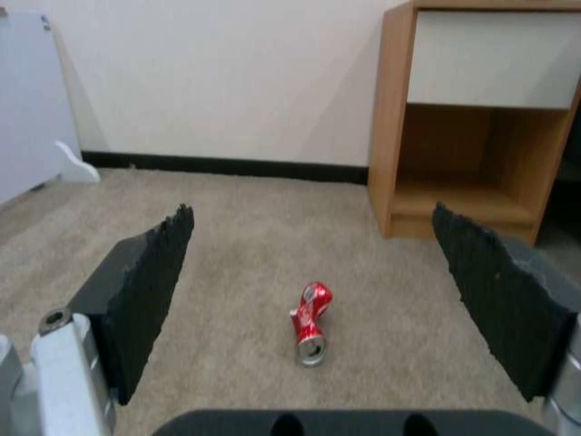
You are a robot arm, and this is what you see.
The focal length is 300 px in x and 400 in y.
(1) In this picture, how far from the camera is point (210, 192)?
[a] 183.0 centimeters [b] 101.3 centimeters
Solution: b
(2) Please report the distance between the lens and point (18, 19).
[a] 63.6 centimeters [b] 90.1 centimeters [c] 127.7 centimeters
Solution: b
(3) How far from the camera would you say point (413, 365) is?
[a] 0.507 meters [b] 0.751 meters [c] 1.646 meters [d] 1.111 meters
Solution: a
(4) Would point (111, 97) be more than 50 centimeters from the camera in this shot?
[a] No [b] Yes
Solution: b
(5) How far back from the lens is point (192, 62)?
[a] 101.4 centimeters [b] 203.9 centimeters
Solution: a
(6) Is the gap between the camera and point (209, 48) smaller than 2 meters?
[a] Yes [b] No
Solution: a
